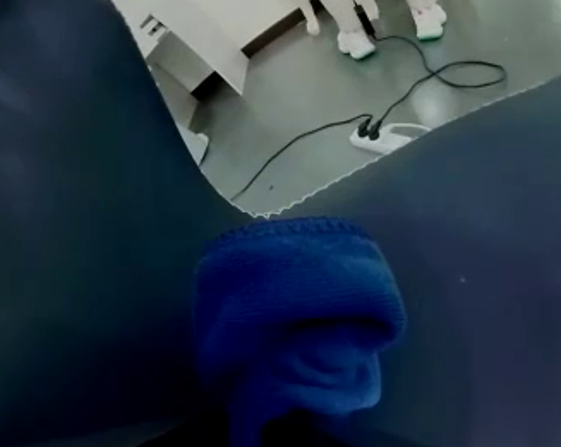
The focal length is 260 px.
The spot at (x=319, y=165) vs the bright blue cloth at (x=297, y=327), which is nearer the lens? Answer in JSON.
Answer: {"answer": "bright blue cloth at (x=297, y=327)"}
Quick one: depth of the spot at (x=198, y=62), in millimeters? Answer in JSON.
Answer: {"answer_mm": 2153}
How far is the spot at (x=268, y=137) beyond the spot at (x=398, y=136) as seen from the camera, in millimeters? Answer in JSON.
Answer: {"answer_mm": 497}
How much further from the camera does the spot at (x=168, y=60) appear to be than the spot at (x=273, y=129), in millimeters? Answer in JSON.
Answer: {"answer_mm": 835}
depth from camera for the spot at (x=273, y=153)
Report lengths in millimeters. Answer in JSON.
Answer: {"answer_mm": 1154}
